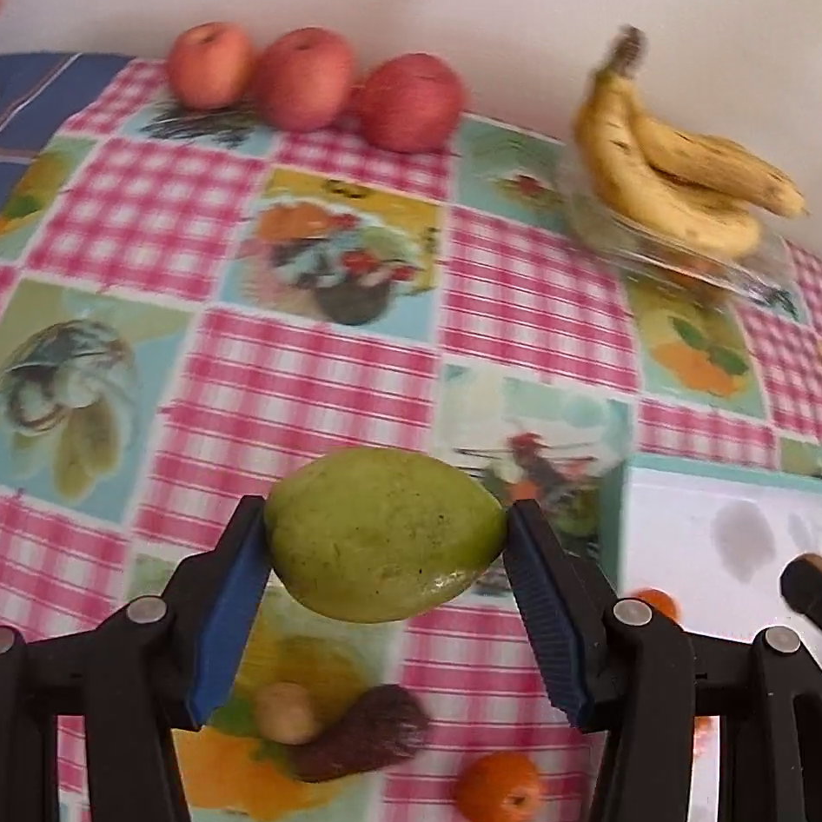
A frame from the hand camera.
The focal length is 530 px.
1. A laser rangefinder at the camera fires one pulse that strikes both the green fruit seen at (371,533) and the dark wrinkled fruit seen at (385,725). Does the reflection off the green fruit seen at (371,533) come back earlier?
Yes.
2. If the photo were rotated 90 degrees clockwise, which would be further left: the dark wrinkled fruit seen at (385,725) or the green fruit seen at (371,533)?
The dark wrinkled fruit.
